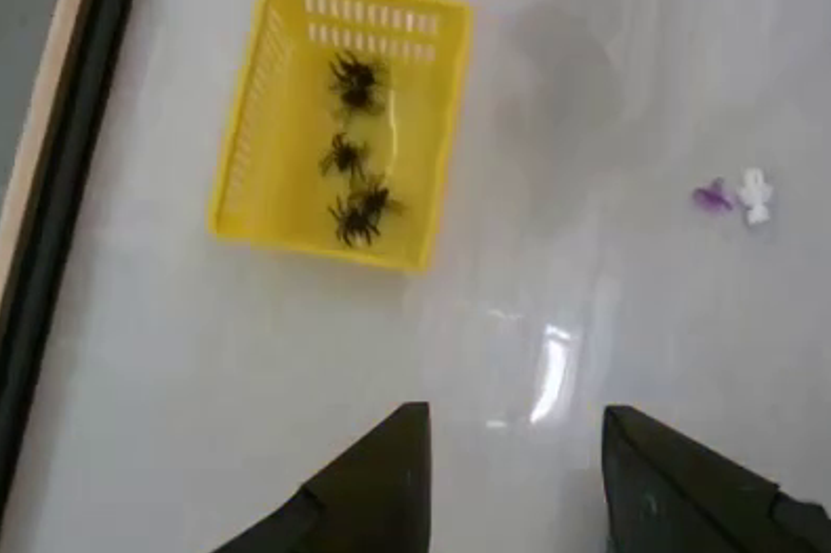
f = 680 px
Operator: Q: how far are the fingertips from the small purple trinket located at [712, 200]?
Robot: 36.0 cm
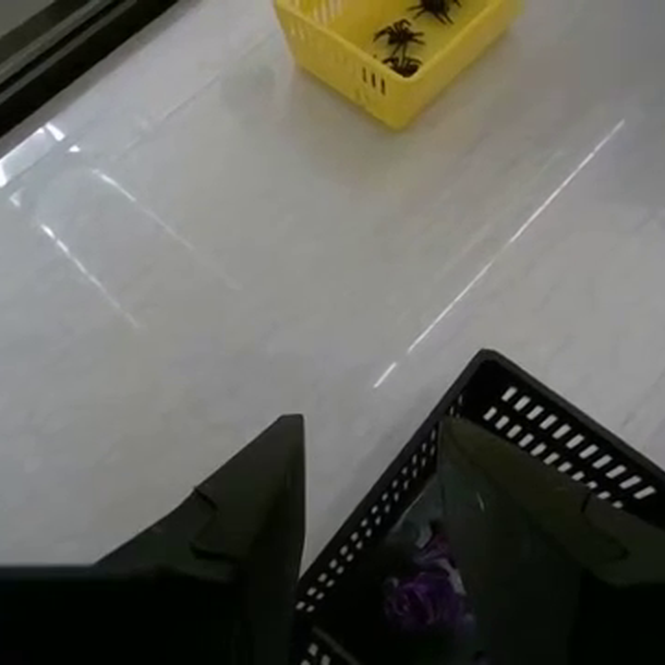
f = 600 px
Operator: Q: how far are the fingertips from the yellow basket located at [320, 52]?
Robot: 30.2 cm
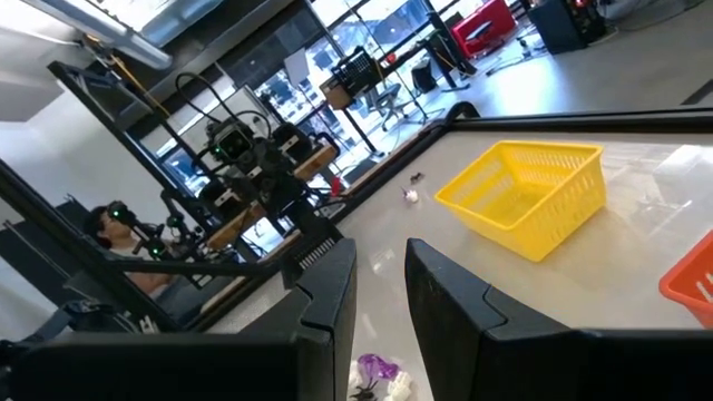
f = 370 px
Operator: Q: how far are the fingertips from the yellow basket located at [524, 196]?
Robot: 35.5 cm
